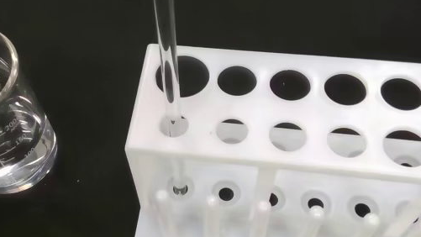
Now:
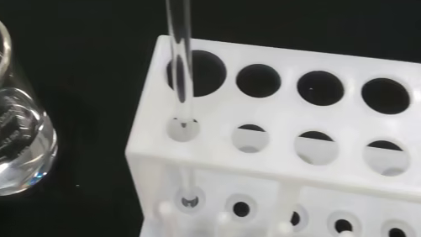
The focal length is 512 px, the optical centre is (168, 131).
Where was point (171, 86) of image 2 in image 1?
[161, 89]
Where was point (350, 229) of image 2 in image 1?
[321, 205]
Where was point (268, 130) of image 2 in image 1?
[247, 123]
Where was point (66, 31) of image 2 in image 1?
[58, 39]
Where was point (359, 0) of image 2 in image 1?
[323, 1]
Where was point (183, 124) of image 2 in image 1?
[172, 121]
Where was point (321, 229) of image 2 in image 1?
[296, 207]
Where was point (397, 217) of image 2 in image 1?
[360, 193]
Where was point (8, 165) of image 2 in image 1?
[16, 165]
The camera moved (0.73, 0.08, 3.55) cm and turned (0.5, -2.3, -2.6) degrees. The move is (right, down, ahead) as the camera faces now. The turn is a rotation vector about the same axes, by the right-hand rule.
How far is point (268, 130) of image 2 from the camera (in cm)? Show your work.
In image 1: (247, 123)
Lens distortion: small
With the camera's turn undone = (247, 123) rotated by (-0.5, 2.3, 2.6) degrees = (268, 132)
Parallax in y = 132 - 130 = 2 px, too small to triangulate
Depth by eye ≈ 22.7 cm
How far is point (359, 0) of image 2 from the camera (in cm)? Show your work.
In image 1: (323, 1)
Lens distortion: small
With the camera's turn undone = (323, 1) rotated by (-0.5, 2.3, 2.6) degrees = (351, 12)
Parallax in y = 12 - 0 = 12 px
Pixels from centre = 12 - 131 = -119 px
Depth = (focal length * move down - pixels from centre * move ahead) / parallax = (512 * 0.08 - (-119) * 3.55) / 12 = (40.96 - (-422.45)) / 12 = 463.41 / 12 = 38.6 cm
